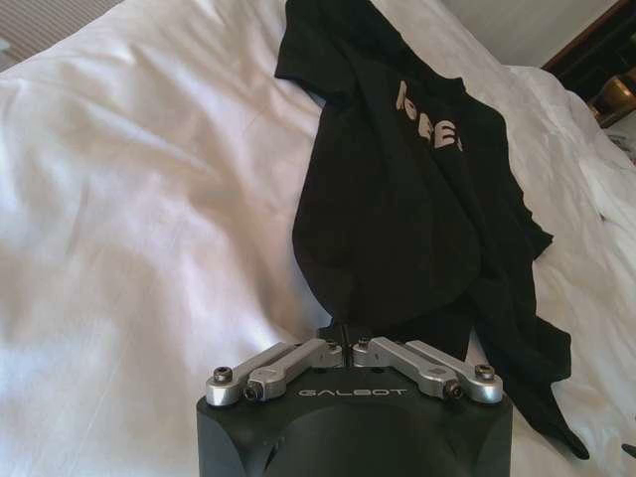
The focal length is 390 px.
Q1. Say whether the surface at x=125, y=111 is located less than 0.4 m from the camera that shot this.
A1. yes

Q2. Would you say the T-shirt at x=408, y=198 lies more than 0.2 m from where the camera is?
A2. yes

Q3. For the log: distance between the surface at x=98, y=165 and the T-shirt at x=408, y=198?
A3. 0.284 m

Q4. Which of the surface at x=73, y=299 or the surface at x=332, y=69 is the shorter distance from the camera?
A4. the surface at x=73, y=299

Q5. What distance is the surface at x=186, y=42 from the camera at?
A5. 0.365 m

Q6. Would you say the surface at x=98, y=165 sits under 0.5 m away from the camera?
A6. yes

Q7. I'm trying to figure out if the surface at x=335, y=243 or the surface at x=503, y=369 is closer to the camera. Which?
A7. the surface at x=335, y=243

Q8. Measure how far the surface at x=503, y=369 and the surface at x=332, y=69 are from each other.
A8. 0.386 m

